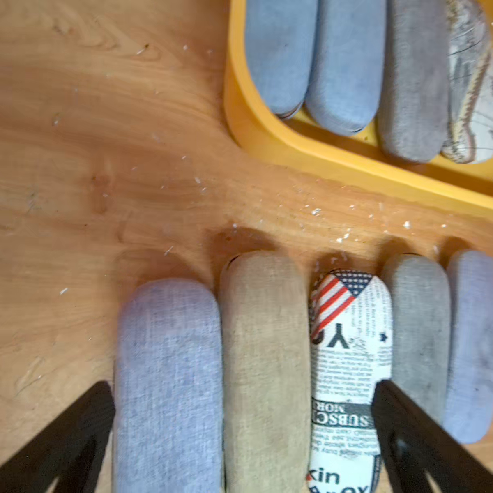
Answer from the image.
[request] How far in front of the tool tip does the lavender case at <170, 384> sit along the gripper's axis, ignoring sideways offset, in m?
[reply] The lavender case at <170, 384> lies ahead of the gripper tips, along the gripper axis, by 0.044 metres.
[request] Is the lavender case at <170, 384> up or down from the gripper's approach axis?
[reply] In the gripper's frame, the vertical direction toward the lavender case at <170, 384> is down.
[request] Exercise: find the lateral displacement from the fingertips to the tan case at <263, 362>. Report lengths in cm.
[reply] The off-center distance of the tan case at <263, 362> from the gripper centerline is 1.5 centimetres right.
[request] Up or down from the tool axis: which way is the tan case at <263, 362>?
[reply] To aim directly at the tan case at <263, 362>, the end effector must shift, in its own frame, down.
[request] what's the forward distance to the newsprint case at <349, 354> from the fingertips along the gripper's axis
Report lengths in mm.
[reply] The axial distance from the jaws to the newsprint case at <349, 354> is 80 millimetres.
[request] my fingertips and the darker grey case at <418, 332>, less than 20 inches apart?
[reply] Yes.
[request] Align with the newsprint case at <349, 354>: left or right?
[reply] With the gripper as reference, the newsprint case at <349, 354> sits to the right.
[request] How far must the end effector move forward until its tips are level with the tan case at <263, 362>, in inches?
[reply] Measured along the approach axis, the fingertips are short of the tan case at <263, 362> by 2.4 inches.
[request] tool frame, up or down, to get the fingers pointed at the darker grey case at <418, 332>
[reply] In gripper coordinates, the vertical direction toward the darker grey case at <418, 332> is down.
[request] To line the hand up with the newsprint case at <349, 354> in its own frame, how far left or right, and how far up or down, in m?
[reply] To line the gripper up with the newsprint case at <349, 354> in its own frame, it should move 0.079 metres right and 0.071 metres down.
